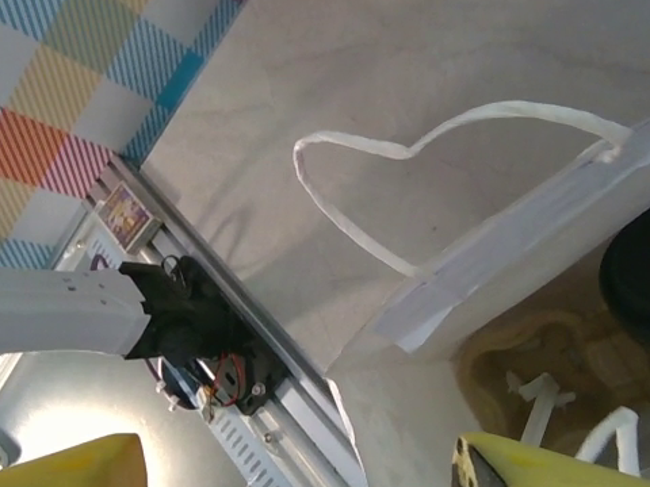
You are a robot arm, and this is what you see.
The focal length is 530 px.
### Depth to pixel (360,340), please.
~23.0 cm

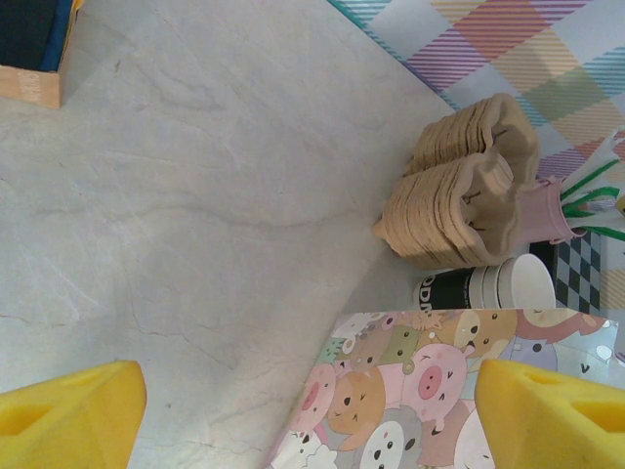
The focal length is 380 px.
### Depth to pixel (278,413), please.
~38.2 cm

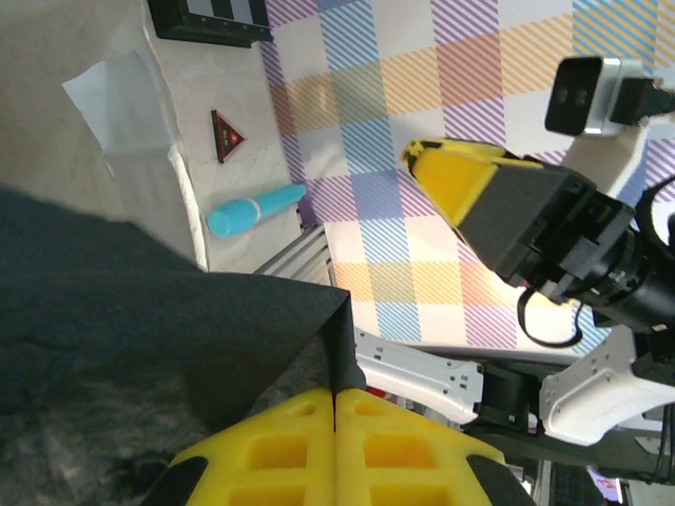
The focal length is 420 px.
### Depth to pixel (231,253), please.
~57.6 cm

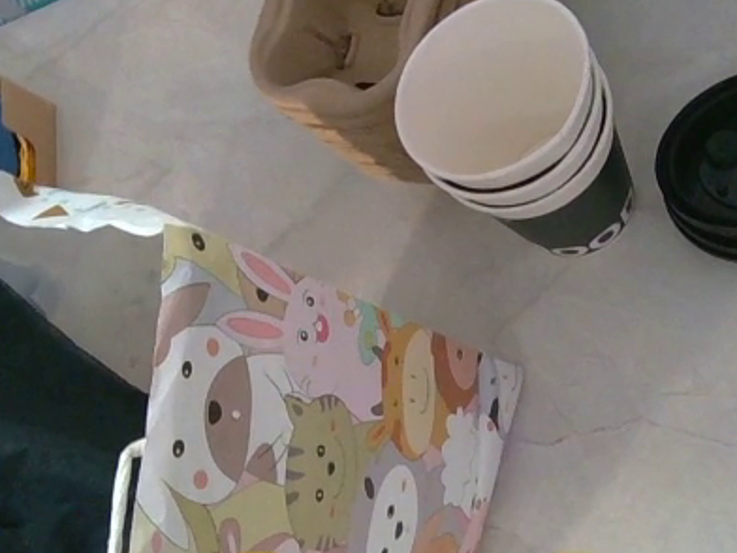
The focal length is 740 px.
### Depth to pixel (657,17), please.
~44.0 cm

